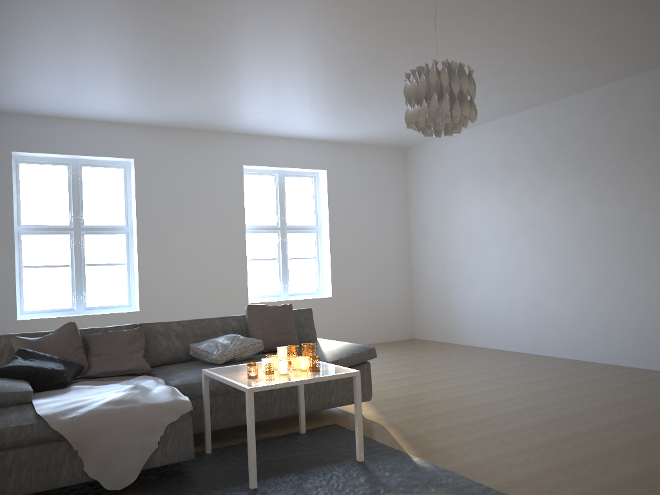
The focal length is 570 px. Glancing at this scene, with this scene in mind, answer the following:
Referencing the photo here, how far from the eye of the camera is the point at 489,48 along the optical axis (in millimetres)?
4588

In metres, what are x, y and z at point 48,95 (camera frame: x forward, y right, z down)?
(5.27, -2.60, -1.49)

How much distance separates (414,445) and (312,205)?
4.85 metres

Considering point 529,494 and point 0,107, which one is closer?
point 529,494

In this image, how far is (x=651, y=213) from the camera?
5325mm

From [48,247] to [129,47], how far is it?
2865mm

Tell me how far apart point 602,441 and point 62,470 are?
294 centimetres

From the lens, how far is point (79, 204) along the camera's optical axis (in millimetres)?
6300

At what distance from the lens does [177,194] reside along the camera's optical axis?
6.66 m

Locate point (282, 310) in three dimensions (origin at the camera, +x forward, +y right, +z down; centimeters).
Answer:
(464, -38, 44)

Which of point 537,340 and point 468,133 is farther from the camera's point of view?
point 468,133

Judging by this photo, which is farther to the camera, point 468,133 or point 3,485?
point 468,133

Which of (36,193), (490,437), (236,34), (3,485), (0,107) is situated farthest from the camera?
(36,193)

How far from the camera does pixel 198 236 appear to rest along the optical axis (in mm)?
6764

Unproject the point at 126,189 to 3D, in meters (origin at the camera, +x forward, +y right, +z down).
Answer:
(6.58, -2.34, -0.77)

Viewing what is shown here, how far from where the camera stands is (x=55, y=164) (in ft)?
20.4

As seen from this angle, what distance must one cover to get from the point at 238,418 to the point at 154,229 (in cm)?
345

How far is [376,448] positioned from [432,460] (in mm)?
373

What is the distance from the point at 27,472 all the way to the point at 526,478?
239 centimetres

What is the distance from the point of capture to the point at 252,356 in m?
4.31

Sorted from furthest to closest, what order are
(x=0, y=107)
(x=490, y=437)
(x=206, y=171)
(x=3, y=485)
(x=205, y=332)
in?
(x=206, y=171), (x=0, y=107), (x=205, y=332), (x=490, y=437), (x=3, y=485)

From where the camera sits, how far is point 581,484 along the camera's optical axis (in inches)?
108

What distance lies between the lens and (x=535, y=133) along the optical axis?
643cm
